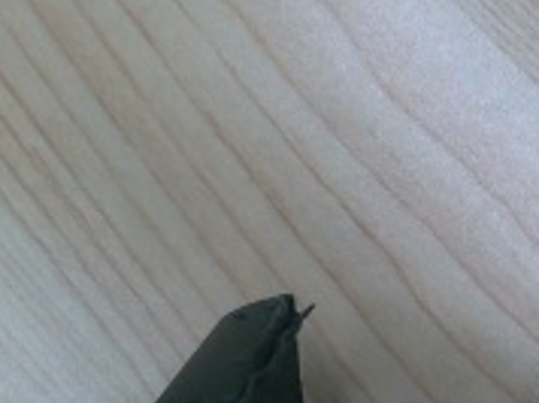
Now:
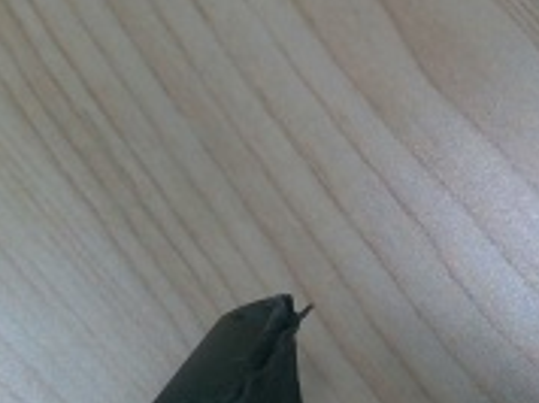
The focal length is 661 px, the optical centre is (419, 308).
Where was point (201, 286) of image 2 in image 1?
[158, 324]
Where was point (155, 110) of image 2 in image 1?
[104, 142]
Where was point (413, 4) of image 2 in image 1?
[366, 12]
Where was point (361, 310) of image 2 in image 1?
[325, 343]
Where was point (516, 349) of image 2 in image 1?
[490, 378]
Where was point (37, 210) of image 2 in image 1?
out of view
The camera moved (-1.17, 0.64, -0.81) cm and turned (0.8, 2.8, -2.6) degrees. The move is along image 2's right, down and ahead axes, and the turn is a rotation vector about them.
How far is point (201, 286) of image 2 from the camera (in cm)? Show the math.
Same point in image 1: (158, 324)
Lens distortion: small
Without the rotation = (158, 324) rotated by (-0.8, -2.8, 2.6) degrees = (119, 321)
Parallax in x = 119 - 201 = -82 px
Pixels from centre = 119 - 419 = -300 px
Depth = (focal length * move right - pixels from centre * move ahead) / parallax = (661 * (-1.17) - (-300) * (-0.81)) / (-82) = (-773.37 - 243) / (-82) = -1016.37 / (-82) = 12.4 cm
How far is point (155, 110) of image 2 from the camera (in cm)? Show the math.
Same point in image 1: (104, 142)
Lens distortion: small
Without the rotation = (104, 142) rotated by (-0.8, -2.8, 2.6) degrees = (73, 133)
Parallax in x = 73 - 155 = -82 px
Pixels from centre = 73 - 419 = -346 px
Depth = (focal length * move right - pixels from centre * move ahead) / parallax = (661 * (-1.17) - (-346) * (-0.81)) / (-82) = (-773.37 - 280.26) / (-82) = -1053.63 / (-82) = 12.8 cm
